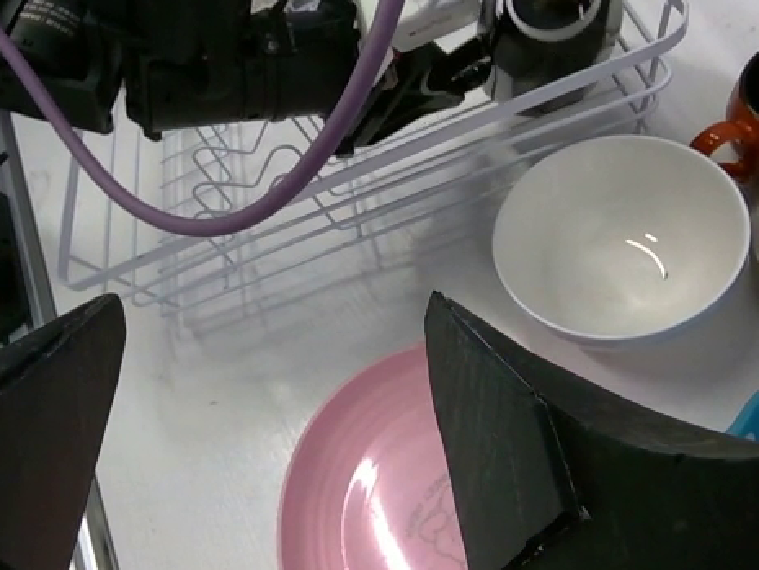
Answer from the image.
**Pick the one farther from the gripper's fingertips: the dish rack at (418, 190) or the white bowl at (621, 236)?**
the dish rack

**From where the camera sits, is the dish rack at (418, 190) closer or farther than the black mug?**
farther

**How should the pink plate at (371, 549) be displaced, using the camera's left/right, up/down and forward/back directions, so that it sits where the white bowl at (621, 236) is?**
143 millimeters right, 177 millimeters up, 5 millimeters forward

